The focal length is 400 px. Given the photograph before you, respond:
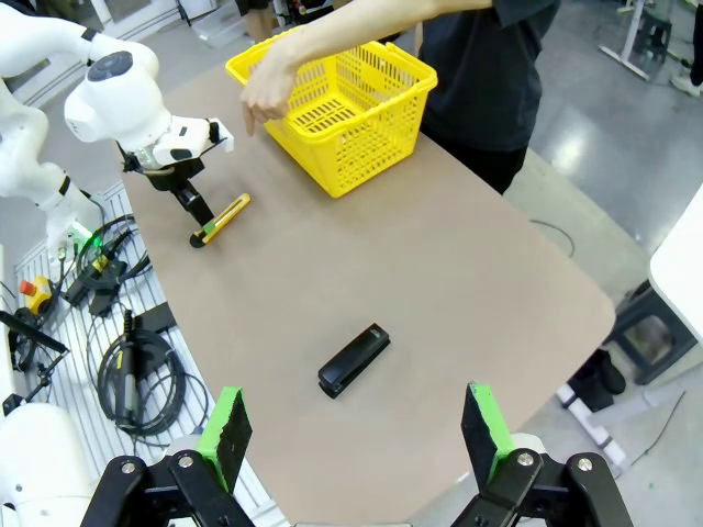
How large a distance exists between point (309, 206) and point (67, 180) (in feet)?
2.222

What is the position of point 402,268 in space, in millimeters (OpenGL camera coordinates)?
(82, 8, -637)

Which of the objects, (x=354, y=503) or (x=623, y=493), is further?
(x=623, y=493)

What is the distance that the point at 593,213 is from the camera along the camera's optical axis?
1699 mm

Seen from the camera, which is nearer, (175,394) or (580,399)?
(175,394)

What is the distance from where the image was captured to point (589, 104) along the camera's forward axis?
6.822 ft

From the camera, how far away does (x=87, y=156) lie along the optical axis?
7.795 feet

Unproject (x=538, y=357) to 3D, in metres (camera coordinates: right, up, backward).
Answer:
(0.277, -0.124, -0.539)

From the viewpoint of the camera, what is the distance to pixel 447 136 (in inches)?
34.38

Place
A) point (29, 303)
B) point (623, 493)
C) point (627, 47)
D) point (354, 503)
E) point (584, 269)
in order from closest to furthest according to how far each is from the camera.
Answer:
point (354, 503), point (29, 303), point (623, 493), point (584, 269), point (627, 47)

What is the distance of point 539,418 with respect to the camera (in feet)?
4.156

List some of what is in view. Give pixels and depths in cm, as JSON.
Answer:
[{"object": "stapler", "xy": [355, 358], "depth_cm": 53.0}, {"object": "basket", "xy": [341, 103], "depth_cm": 85.0}]

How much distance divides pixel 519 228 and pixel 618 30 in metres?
3.632

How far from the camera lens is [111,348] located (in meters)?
0.762

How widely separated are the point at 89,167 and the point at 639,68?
418.2cm

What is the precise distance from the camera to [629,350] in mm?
1260

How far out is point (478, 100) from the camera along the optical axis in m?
0.755

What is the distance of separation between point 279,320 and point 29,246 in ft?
8.002
